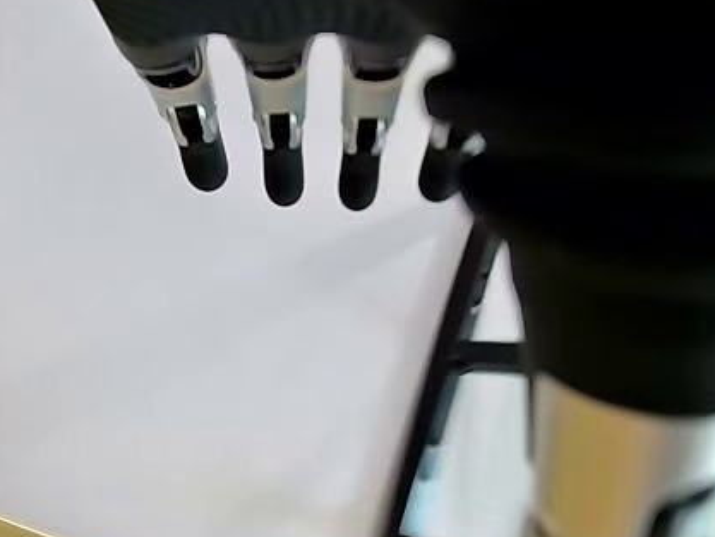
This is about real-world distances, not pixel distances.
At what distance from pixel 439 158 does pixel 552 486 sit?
0.101 meters

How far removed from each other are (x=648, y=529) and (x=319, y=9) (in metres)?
0.090

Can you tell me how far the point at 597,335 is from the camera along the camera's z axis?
6.5cm

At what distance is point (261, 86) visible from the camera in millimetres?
151

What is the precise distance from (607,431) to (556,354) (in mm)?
14

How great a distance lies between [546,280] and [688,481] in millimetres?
37

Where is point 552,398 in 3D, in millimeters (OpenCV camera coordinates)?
(27, 18, 75)

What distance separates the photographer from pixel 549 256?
6.2 centimetres

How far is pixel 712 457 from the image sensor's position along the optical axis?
0.229 ft

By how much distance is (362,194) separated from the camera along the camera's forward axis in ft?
0.616

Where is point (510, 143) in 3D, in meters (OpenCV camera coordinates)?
(0.016, -0.013, 0.058)

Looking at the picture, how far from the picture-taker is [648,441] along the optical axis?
7.1 cm

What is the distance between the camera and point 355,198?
191mm

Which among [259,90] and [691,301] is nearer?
[691,301]

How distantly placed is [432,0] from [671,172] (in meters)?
0.028

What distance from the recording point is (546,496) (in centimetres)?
8.6

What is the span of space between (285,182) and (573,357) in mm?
145

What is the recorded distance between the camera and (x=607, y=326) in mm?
63

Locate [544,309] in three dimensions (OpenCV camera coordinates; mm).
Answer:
(24, 5, 67)

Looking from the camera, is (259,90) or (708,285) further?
(259,90)
